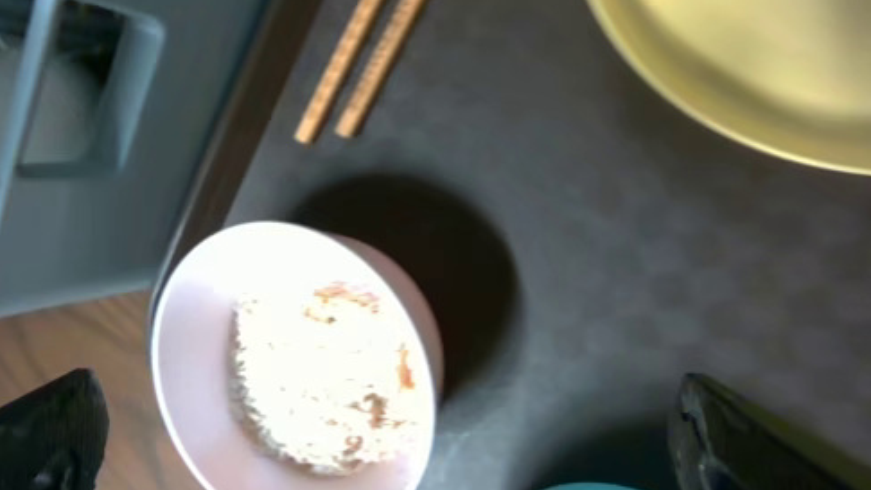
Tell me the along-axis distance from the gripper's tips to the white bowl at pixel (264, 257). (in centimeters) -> About 14.1 centimeters
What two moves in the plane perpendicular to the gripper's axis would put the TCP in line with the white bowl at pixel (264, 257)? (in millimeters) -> Left 49 millimeters, down 47 millimeters
